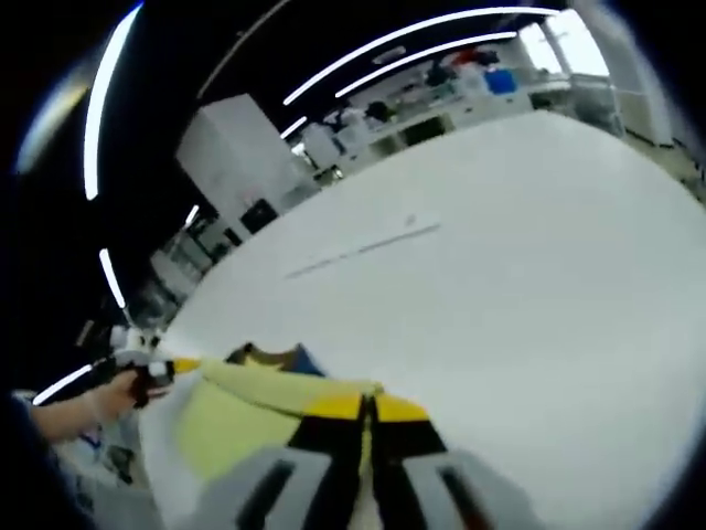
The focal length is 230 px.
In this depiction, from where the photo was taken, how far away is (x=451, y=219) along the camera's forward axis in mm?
274

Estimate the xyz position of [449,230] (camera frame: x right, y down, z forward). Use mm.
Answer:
(104, -65, 260)

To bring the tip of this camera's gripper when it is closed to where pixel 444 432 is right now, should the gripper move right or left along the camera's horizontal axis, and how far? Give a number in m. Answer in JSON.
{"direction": "right", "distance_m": 0.038}

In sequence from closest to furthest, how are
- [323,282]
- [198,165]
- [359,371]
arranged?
1. [359,371]
2. [323,282]
3. [198,165]

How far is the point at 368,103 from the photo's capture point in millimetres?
4724

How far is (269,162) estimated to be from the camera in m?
2.516

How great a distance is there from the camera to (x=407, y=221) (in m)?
0.332

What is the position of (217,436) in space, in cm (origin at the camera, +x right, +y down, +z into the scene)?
(-17.4, 18.2, 19.1)

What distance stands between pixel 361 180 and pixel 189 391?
2.530ft

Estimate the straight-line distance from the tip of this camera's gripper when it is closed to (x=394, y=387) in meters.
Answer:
0.040

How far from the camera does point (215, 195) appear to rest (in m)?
2.541

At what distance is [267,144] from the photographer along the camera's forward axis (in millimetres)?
2516

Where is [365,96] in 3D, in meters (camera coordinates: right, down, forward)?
(0.056, -4.982, 4.648)

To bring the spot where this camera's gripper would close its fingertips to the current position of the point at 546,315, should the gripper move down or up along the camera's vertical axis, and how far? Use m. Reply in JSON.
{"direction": "up", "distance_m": 0.033}

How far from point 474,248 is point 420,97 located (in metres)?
6.140

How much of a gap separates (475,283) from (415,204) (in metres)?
0.219

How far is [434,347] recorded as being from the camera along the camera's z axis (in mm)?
166

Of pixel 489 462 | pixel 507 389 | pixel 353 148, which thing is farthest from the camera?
pixel 353 148

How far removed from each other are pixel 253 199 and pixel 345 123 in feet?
7.667

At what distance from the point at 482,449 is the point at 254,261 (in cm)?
79.6

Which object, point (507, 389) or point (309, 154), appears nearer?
point (507, 389)

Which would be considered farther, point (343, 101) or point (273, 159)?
point (343, 101)

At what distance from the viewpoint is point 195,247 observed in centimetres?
484.7

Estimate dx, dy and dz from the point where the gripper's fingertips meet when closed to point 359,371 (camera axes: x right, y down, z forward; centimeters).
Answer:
(-1.5, 1.9, 6.0)

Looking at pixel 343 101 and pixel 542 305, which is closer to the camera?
pixel 542 305

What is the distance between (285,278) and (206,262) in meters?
6.064

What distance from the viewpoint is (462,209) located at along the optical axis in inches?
10.87
